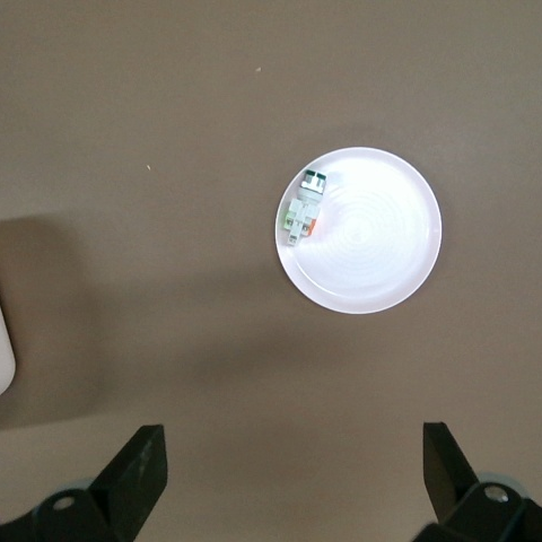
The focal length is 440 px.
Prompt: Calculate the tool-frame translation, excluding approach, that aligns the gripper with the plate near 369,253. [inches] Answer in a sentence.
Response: The alignment correction needed for the plate near 369,253 in the gripper's frame is 2.6 inches right and 1.7 inches up.

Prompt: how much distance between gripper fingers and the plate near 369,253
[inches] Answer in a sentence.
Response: From the end effector fingertips to the plate near 369,253 it is 13.9 inches.

